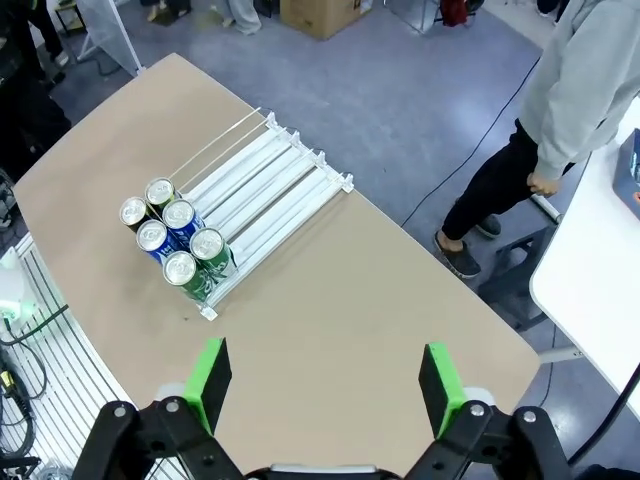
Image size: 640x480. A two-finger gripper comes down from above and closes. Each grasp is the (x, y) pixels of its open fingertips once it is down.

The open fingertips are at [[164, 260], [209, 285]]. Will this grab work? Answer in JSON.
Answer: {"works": true}

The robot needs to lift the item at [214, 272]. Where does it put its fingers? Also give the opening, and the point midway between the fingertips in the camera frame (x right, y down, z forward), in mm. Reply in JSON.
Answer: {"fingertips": [[174, 302], [179, 247]], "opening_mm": 89, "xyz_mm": [-223, 41, 531]}

